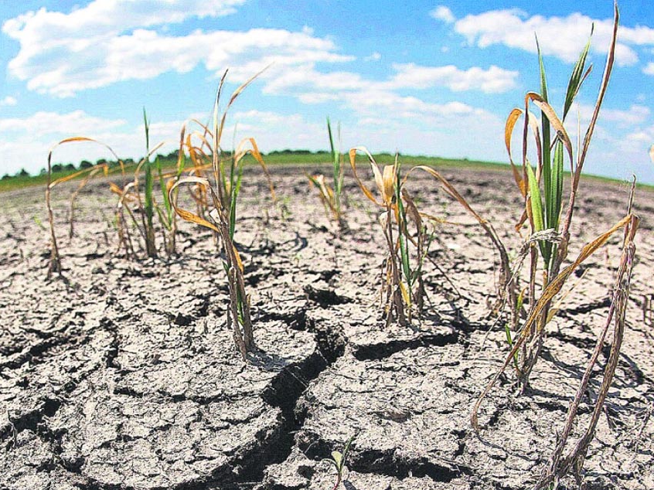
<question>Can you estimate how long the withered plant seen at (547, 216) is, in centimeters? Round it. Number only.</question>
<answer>44</answer>
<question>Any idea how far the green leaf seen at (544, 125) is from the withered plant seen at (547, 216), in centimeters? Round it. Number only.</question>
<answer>9</answer>
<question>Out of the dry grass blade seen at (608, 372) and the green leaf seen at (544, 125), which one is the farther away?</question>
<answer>green leaf</answer>
